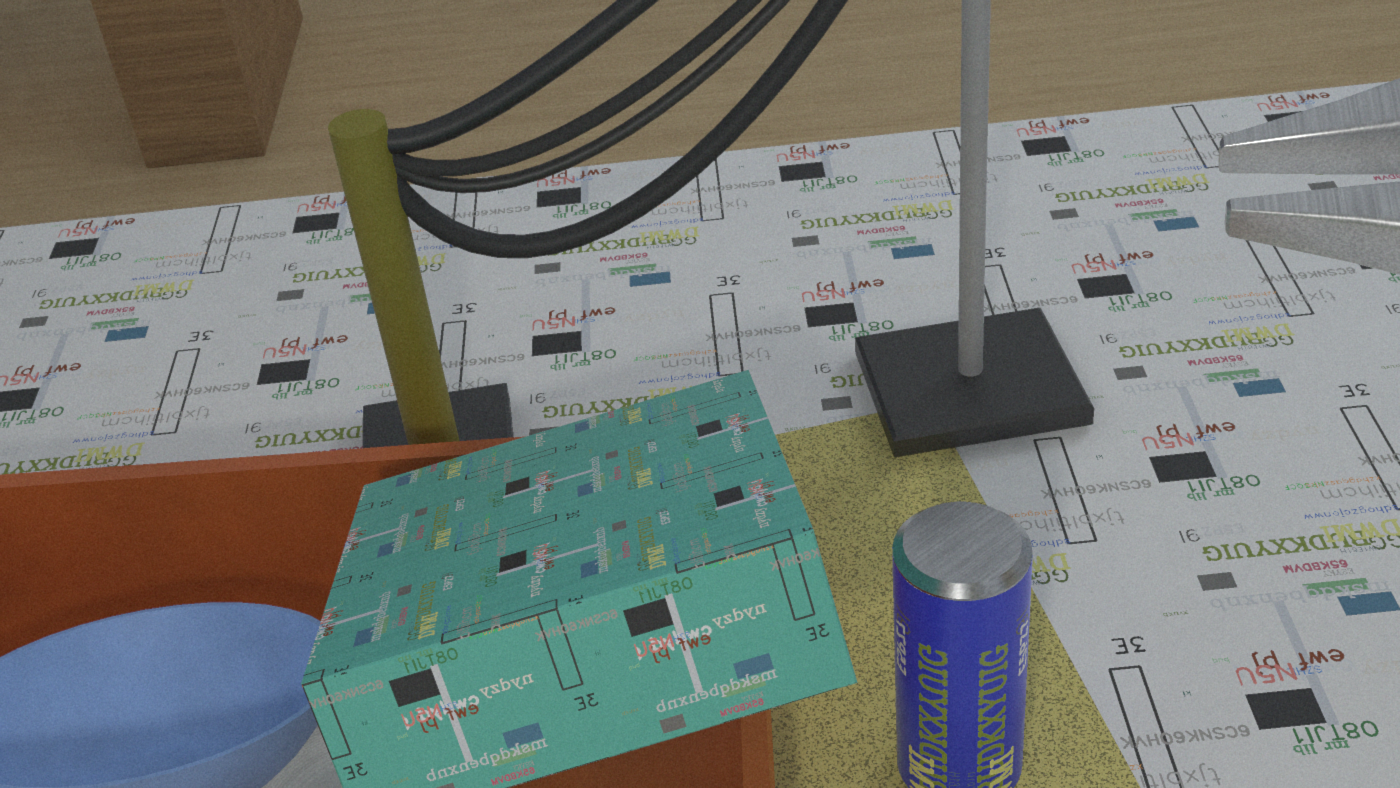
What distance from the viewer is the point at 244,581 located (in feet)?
2.816

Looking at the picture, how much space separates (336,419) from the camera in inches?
37.80

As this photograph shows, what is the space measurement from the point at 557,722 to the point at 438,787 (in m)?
0.047

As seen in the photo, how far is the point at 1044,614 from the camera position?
79.8cm

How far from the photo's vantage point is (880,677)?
77.7 cm

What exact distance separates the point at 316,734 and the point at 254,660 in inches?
1.73

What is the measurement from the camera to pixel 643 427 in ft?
2.362

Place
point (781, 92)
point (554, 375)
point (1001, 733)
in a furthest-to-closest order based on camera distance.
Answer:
point (781, 92) → point (554, 375) → point (1001, 733)

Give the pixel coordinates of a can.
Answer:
(961, 646)

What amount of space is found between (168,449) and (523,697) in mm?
452

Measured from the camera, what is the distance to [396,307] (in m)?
0.827

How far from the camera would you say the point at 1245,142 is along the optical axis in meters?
0.553

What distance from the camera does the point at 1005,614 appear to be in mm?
642

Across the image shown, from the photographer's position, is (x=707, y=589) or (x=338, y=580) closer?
(x=707, y=589)

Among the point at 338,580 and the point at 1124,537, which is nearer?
the point at 338,580

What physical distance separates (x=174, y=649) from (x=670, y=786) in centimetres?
23.5

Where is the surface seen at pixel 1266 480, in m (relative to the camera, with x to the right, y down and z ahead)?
(0.284, 0.043, 0.856)

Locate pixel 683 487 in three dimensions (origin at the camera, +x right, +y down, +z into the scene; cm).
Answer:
(-0.6, 3.5, 63.9)
